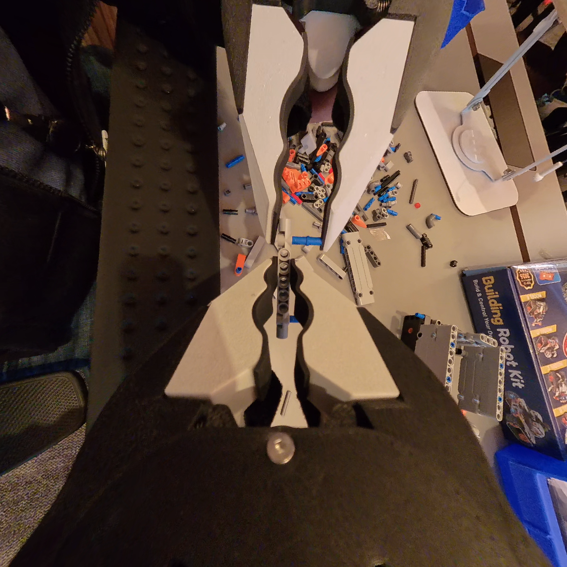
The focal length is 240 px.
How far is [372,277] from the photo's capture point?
0.30m

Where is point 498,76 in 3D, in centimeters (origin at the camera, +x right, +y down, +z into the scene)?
(32.7, -31.6, 36.2)

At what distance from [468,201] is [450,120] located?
0.15m

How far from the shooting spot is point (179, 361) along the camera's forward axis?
0.07 meters

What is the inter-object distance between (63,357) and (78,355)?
0.59 inches

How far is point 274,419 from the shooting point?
0.23 metres

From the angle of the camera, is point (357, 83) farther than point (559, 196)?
No

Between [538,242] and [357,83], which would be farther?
[538,242]

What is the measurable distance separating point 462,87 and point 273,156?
1.835ft

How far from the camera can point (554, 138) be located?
154.4cm

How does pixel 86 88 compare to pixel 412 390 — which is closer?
pixel 412 390

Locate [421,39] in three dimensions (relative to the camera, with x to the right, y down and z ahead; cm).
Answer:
(5.8, -10.3, 10.0)

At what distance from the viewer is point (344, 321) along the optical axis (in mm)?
87

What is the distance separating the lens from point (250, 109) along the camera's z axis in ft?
0.37

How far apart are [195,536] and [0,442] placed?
342 mm

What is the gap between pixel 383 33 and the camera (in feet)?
0.33

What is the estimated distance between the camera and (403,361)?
0.07 metres
